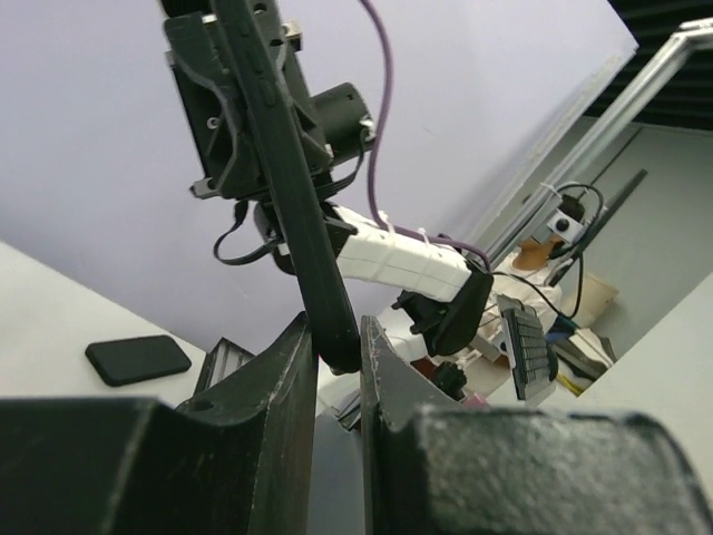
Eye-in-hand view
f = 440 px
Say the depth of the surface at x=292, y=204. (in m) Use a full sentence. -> Seen from the camera, the surface at x=292, y=204 lies at a depth of 0.135 metres.
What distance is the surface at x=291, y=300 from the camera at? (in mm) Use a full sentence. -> Seen from the camera, the surface at x=291, y=300 lies at a depth of 840 millimetres.
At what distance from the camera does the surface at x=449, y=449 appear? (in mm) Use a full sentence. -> The estimated depth of the surface at x=449, y=449 from the camera is 32 millimetres.
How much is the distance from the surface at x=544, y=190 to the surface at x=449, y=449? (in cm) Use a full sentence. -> A string stretched from the surface at x=544, y=190 to the surface at x=449, y=449 would measure 81.1 centimetres.
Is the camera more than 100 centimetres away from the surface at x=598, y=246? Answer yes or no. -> yes
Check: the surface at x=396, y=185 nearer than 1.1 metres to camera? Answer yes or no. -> yes
